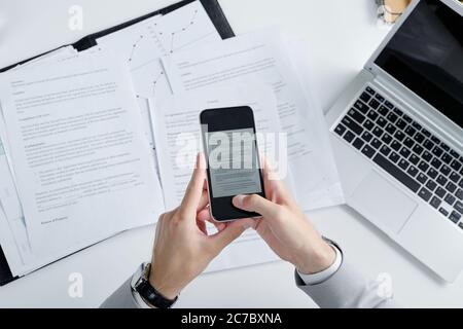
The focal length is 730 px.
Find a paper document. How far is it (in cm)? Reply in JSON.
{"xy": [187, 146], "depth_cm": 105.3}
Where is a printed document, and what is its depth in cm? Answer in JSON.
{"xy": [288, 99], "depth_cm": 108.0}
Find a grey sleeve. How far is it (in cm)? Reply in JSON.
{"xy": [349, 290], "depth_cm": 95.3}
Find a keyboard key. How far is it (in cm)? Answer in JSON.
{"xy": [396, 173], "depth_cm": 104.3}
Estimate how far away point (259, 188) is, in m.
0.973
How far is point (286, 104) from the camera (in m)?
1.078
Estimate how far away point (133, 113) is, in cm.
106.0
